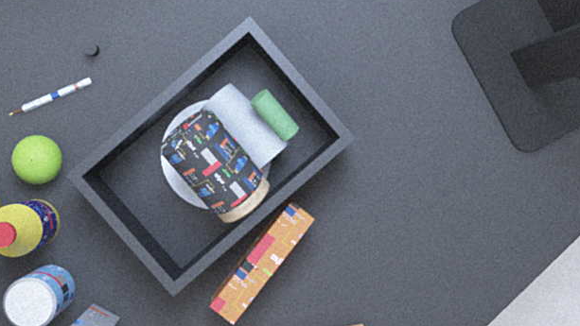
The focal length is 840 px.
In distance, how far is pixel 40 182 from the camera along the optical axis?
3.634 feet

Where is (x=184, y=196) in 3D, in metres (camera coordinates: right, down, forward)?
(-0.144, 0.045, 1.136)

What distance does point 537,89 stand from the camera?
117.0cm

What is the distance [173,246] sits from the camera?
115.3 cm

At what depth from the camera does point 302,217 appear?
3.541 ft

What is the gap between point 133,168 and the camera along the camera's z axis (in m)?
1.149

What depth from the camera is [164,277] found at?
1037 millimetres

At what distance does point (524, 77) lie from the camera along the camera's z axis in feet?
3.807

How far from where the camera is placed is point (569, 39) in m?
0.966

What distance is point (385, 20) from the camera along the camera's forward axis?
1168 millimetres

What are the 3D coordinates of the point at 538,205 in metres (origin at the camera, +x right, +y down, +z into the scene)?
(0.347, 0.060, 1.183)
